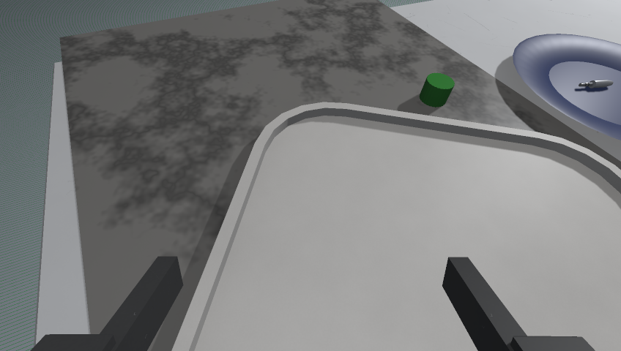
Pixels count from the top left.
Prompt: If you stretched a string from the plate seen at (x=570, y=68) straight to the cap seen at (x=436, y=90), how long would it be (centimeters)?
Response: 18.2 cm.

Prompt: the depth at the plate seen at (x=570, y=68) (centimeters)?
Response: 31.9 cm.

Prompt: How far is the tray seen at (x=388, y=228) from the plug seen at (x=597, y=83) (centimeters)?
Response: 28.1 cm.

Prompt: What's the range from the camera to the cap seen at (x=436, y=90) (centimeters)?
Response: 25.9 cm.

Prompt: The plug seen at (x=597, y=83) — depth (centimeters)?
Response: 29.2 cm.

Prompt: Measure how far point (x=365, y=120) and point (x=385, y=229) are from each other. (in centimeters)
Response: 10.2 cm.

